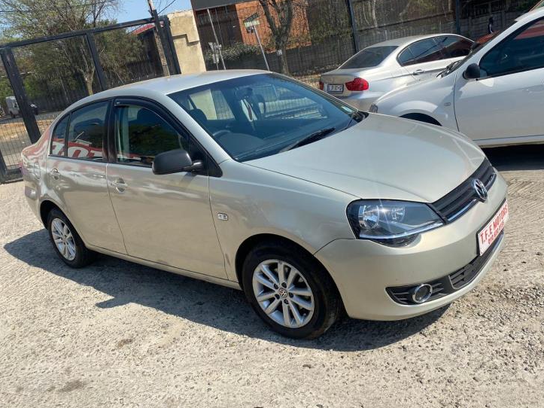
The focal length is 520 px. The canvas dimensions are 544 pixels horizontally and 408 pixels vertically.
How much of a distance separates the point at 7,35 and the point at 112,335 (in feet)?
85.5

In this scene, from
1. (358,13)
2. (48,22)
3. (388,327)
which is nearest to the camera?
(388,327)

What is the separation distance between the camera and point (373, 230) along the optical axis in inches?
111

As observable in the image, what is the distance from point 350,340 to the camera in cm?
329

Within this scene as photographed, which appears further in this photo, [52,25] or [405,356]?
[52,25]

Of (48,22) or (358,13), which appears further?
(48,22)

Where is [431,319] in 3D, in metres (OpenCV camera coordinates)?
(1.01, 0.73, 3.33)

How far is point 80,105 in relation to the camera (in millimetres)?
4767

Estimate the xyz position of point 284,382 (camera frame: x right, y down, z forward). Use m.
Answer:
(0.07, 1.02, 3.01)

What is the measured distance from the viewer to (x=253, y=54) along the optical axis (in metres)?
19.7

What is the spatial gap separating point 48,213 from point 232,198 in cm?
291

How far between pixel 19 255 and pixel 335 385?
15.0 feet

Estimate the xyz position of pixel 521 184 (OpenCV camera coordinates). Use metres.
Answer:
(2.51, -0.19, 5.25)

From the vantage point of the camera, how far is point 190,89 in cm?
395

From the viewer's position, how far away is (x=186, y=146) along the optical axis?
360 centimetres

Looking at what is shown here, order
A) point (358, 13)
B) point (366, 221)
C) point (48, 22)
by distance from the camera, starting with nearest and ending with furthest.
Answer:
point (366, 221)
point (358, 13)
point (48, 22)

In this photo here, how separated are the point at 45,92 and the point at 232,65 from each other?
10.4 metres

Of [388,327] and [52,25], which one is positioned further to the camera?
[52,25]

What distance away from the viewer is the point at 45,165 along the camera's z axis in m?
5.05

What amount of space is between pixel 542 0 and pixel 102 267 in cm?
893

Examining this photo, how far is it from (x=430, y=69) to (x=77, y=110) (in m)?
5.88

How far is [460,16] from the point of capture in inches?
685

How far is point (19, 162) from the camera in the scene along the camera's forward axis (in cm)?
1042
